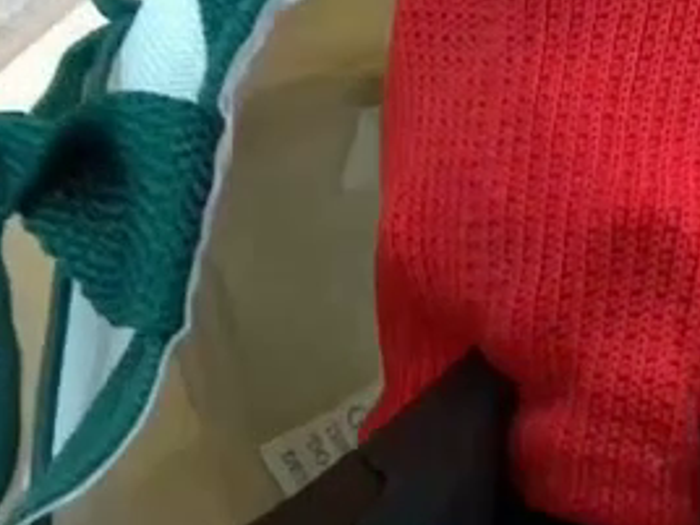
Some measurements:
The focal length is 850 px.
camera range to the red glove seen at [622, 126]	0.090 m
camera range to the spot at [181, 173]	0.096 m
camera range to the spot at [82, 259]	0.100 m
